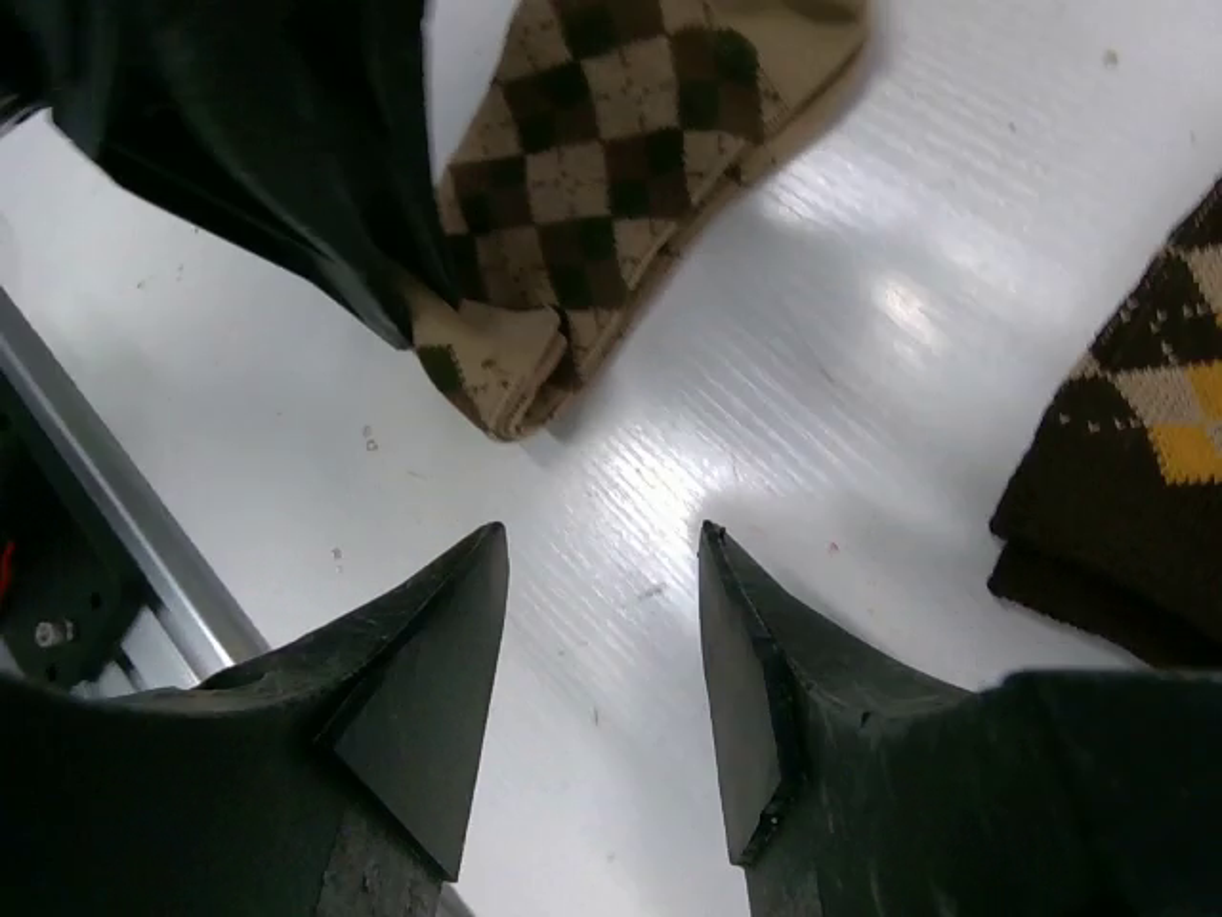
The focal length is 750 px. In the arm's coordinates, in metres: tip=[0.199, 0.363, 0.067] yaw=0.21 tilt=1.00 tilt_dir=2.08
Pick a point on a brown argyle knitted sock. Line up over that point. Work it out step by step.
Brown argyle knitted sock: pixel (1110, 514)
Going straight down, the gripper lands at: (697, 534)
Error right in the image ≈ 0.092 m
Error up in the image ≈ 0.007 m
Image right, in the arm's axes = (cos(yaw), sin(yaw)) = (cos(0.21), sin(0.21)) = (0.978, 0.208)
Image up, in the arm's axes = (-sin(yaw), cos(yaw)) = (-0.208, 0.978)
Move = error right × image right + error up × image up = 0.092 × (0.978, 0.208) + 0.007 × (-0.208, 0.978) = (0.089, 0.026) m
Goal = tip + move = (0.199, 0.363) + (0.089, 0.026) = (0.288, 0.389) m
Length of the move = √(0.089² + 0.026²) = 0.093 m
Already lined up (within 0.02 m)? 0.093 ≥ 0.02, so no
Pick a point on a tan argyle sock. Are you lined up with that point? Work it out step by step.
Tan argyle sock: pixel (631, 113)
Going straight down, the gripper lands at: (697, 534)
Error right in the image ≈ -0.015 m
Error up in the image ≈ 0.115 m
Image right, in the arm's axes = (cos(yaw), sin(yaw)) = (cos(0.21), sin(0.21)) = (0.978, 0.208)
Image up, in the arm's axes = (-sin(yaw), cos(yaw)) = (-0.208, 0.978)
Move = error right × image right + error up × image up = -0.015 × (0.978, 0.208) + 0.115 × (-0.208, 0.978) = (-0.039, 0.109) m
Goal = tip + move = (0.199, 0.363) + (-0.039, 0.109) = (0.160, 0.472) m
Length of the move = √((-0.039)² + 0.109²) = 0.116 m
Lined up (within 0.02 m)? 0.116 ≥ 0.02, so no
